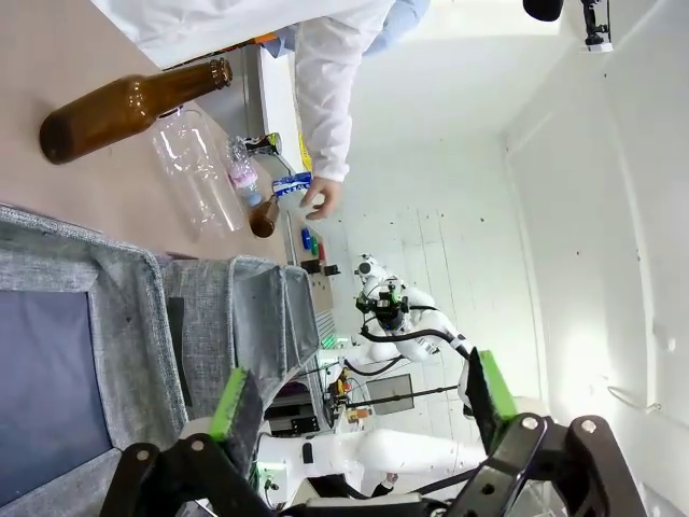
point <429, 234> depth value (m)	3.6
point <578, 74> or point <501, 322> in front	point <578, 74>
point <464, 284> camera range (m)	3.5
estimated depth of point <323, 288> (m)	3.2
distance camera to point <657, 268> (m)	1.7
